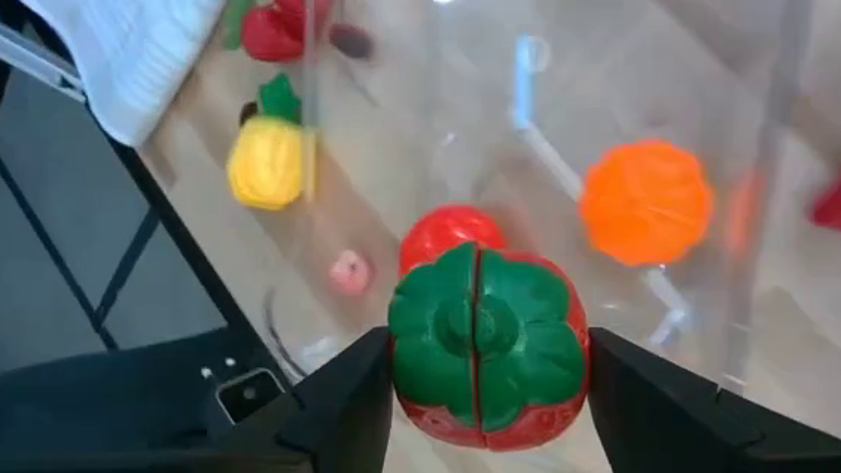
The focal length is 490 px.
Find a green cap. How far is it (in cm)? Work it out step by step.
Position in the image: (483, 345)
Endpoints: (390, 310), (585, 369)
Span in pixels = √((585 − 390)² + (369 − 310)²) = 204 px
Actual span ≈ 4.0 cm
Depth = focal length × actual span ÷ span in pixels = 490 × 4.0 ÷ 204 = 9.6 cm
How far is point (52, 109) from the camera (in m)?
0.44
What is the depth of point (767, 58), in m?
0.20
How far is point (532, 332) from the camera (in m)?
0.09
